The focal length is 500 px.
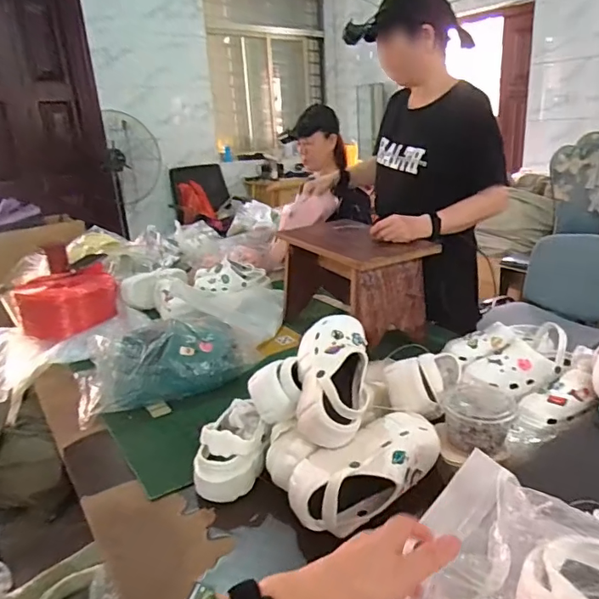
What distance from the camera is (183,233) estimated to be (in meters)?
2.340

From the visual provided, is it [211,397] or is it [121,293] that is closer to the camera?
[211,397]

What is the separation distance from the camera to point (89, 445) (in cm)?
96.4

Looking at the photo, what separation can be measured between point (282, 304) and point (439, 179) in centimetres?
56.8

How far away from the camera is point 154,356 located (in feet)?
3.466

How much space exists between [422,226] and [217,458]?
0.732 m

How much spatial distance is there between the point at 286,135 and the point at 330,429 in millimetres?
1547

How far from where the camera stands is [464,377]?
1.010 metres

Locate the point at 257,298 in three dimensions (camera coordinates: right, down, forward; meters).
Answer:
(-0.123, -0.003, 1.511)

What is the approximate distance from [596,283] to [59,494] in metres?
2.090

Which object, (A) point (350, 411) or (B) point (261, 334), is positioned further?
(B) point (261, 334)

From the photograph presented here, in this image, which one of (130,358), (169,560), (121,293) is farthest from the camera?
(121,293)

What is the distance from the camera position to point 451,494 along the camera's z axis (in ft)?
1.892

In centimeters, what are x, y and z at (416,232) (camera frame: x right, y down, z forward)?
(28.5, -16.3, 119.7)

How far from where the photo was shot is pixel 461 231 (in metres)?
1.275

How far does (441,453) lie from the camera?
30.99 inches

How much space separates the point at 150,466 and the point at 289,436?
0.334m

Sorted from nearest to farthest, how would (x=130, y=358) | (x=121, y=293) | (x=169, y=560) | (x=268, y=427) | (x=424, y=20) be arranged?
(x=169, y=560), (x=268, y=427), (x=130, y=358), (x=424, y=20), (x=121, y=293)

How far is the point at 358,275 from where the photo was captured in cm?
112.6

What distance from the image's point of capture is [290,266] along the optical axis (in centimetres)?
140.0

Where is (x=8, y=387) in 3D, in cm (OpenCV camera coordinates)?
(-67.9, 20.5, 121.4)

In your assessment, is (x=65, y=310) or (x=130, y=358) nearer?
(x=130, y=358)

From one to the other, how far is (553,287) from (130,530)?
5.935 ft
